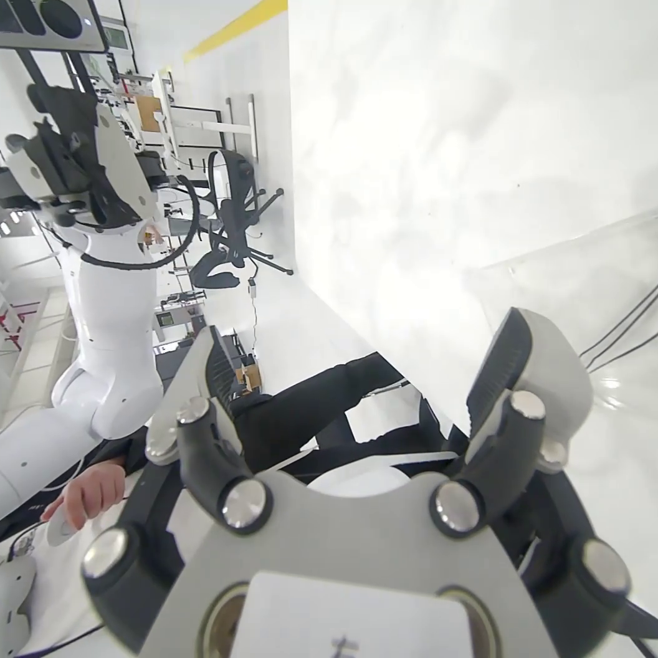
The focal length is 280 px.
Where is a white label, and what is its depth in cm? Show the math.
Position in the image: (292, 615)
Opposite edges: (242, 615), (466, 615)
Size in pixels = 466 - 242 = 224 px
True size ≈ 3.6 cm
Distance = focal length * true size / size in pixels = 280 * 3.6 / 224 = 4.5 cm
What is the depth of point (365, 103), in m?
0.280
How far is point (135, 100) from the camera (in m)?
2.182
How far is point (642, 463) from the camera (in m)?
0.159
